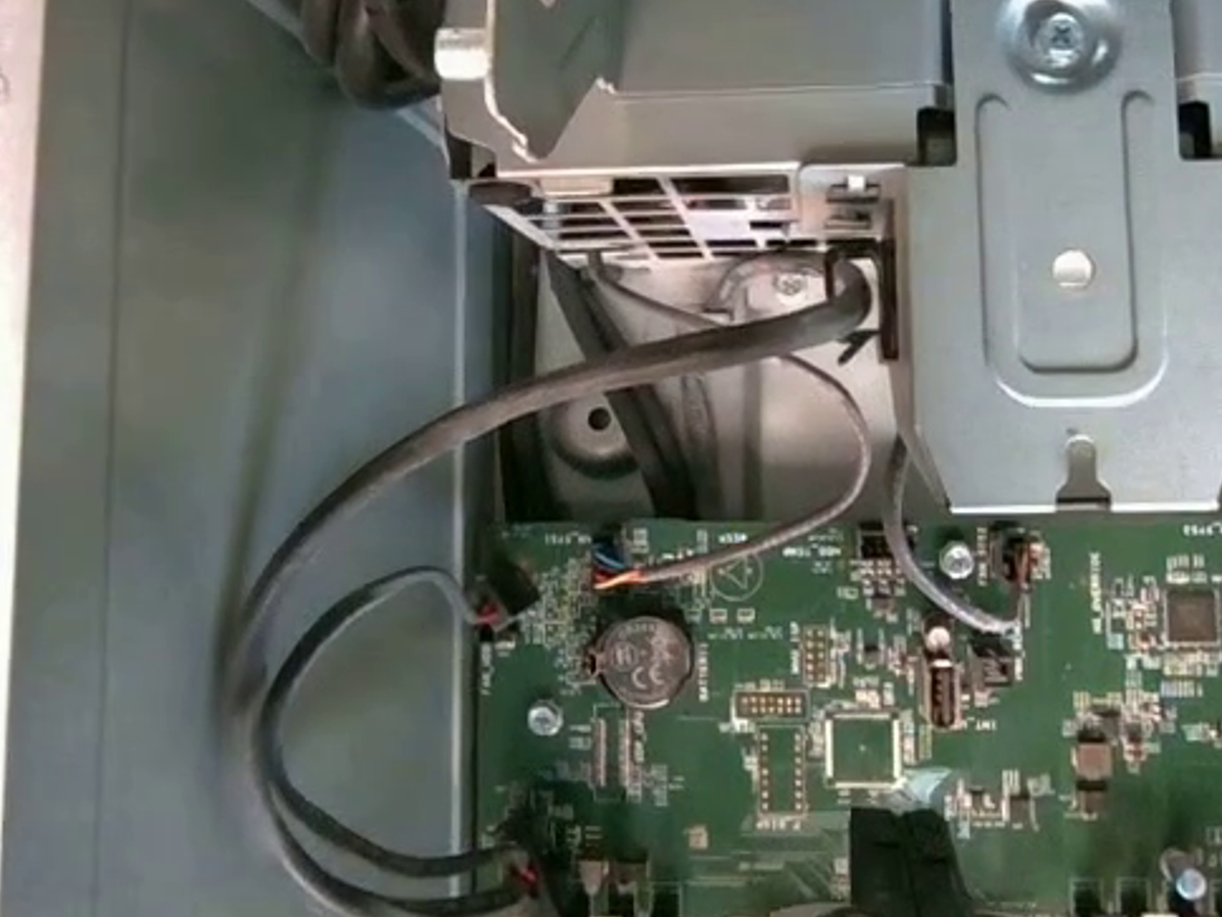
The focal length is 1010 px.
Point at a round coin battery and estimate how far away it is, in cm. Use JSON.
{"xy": [637, 660], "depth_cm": 22.4}
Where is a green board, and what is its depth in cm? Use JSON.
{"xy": [1155, 688], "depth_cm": 22.2}
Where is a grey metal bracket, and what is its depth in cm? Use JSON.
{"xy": [1064, 236], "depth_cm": 15.0}
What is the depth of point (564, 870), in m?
0.226
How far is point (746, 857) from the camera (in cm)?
22.4
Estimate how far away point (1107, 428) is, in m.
0.148
